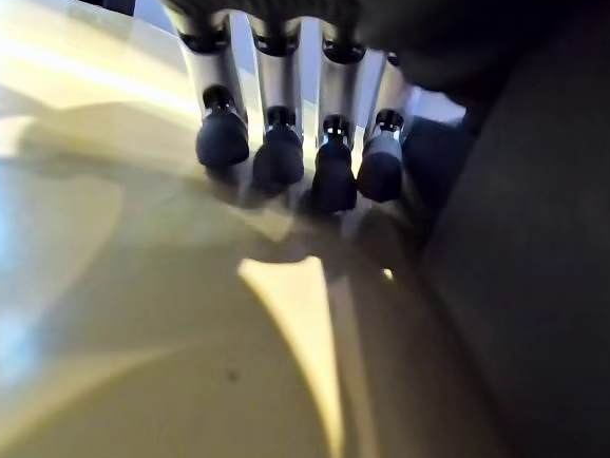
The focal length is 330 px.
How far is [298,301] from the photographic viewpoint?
61 mm

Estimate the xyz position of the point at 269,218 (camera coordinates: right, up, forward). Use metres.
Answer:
(-0.008, 0.002, 0.080)

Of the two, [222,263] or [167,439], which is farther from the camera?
[222,263]

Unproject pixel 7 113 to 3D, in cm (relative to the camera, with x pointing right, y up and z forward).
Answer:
(-6.4, 2.5, 7.5)

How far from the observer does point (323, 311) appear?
61 millimetres

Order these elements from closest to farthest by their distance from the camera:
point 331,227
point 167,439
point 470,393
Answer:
point 167,439 → point 470,393 → point 331,227

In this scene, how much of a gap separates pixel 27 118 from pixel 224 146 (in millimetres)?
42

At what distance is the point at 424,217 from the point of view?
9.5 cm

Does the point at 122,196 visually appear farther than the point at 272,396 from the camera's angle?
Yes

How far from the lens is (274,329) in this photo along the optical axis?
54mm

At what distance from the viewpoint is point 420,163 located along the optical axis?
0.312 feet

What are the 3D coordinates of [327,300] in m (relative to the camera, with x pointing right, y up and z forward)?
(0.005, -0.014, 0.064)

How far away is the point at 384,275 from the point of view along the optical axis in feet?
0.258

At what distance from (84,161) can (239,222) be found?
0.109 ft

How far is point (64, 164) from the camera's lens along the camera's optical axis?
68mm

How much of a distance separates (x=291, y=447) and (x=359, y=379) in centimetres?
1.6

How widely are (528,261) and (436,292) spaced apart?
2.5 centimetres

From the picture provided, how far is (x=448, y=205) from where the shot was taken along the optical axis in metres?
0.070

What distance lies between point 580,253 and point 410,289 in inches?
1.55

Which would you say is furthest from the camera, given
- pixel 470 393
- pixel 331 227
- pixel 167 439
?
pixel 331 227

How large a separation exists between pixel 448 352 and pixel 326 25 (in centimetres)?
6.9

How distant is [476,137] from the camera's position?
0.067 meters

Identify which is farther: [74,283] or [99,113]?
[99,113]
